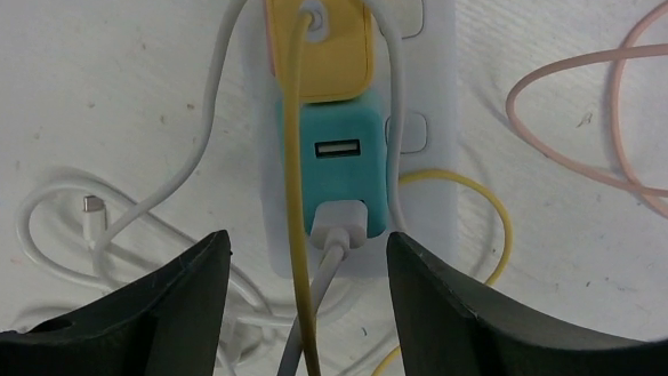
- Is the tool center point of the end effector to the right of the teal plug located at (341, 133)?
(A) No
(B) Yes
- A
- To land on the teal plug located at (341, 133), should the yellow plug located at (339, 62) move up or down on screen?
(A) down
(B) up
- A
